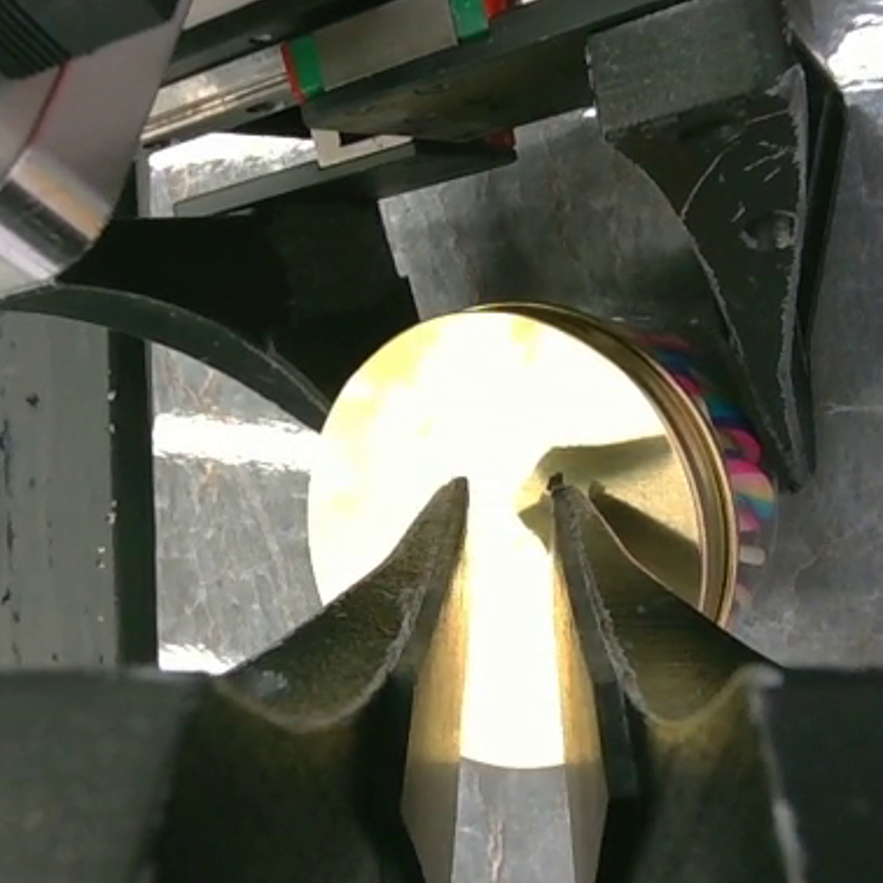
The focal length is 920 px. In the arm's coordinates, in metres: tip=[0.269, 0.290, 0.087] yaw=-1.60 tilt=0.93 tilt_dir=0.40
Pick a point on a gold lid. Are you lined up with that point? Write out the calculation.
Gold lid: pixel (391, 461)
Where the gripper would land, going straight down: (529, 510)
Error right in the image ≈ -0.029 m
Error up in the image ≈ 0.007 m
Image right, in the arm's axes = (cos(yaw), sin(yaw)) = (cos(-1.60), sin(-1.60)) = (-0.029, -1.000)
Image up, in the arm's axes = (-sin(yaw), cos(yaw)) = (1.000, -0.029)
Move = error right · image right + error up · image up = -0.029 · (-0.029, -1.000) + 0.007 · (1.000, -0.029) = (0.008, 0.029) m
New position = tip + move = (0.269, 0.290) + (0.008, 0.029) = (0.277, 0.319) m
Length of the move = √(0.008² + 0.029²) = 0.030 m
Lined up (within 0.02 m)? 0.030 ≥ 0.02, so no
